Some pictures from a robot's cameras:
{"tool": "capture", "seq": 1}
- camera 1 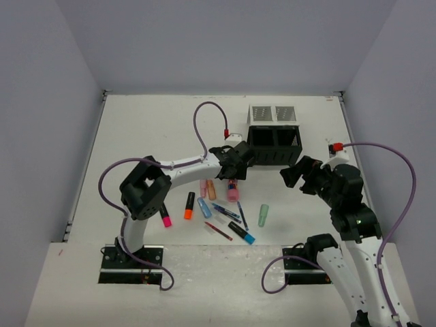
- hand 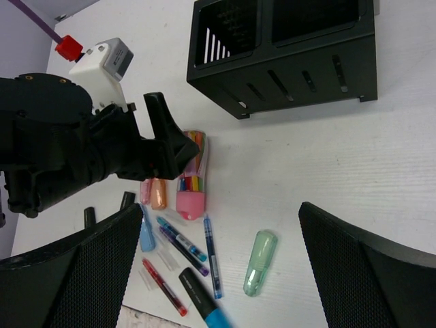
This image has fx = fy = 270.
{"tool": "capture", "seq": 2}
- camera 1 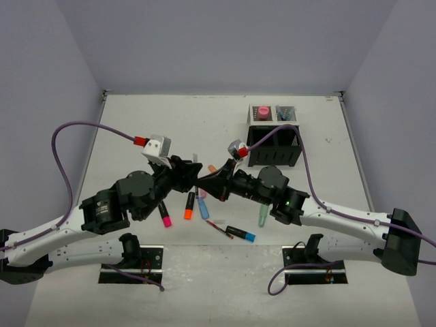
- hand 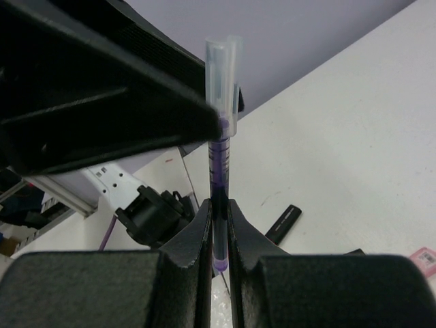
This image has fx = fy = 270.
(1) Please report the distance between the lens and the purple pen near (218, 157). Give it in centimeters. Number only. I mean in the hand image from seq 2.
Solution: 12.1
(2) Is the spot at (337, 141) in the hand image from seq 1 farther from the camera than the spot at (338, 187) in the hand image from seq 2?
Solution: No
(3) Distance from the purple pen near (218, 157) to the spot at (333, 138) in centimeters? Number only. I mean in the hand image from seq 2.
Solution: 43.8
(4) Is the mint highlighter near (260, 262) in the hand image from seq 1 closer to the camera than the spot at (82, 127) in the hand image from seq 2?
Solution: No
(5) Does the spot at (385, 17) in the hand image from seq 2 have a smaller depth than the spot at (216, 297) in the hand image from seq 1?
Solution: No
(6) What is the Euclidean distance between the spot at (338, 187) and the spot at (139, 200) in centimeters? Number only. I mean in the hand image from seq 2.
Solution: 31.9
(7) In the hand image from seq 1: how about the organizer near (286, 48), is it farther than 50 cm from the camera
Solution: No
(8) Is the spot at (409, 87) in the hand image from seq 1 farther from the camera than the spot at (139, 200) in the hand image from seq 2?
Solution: No
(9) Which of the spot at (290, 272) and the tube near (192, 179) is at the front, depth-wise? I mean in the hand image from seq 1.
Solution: spot at (290, 272)
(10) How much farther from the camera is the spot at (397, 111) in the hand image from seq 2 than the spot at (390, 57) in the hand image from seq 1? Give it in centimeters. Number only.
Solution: 15.3
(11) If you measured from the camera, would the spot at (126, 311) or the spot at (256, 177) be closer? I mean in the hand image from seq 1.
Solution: spot at (256, 177)
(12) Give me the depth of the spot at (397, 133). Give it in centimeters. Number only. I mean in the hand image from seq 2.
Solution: 44.5
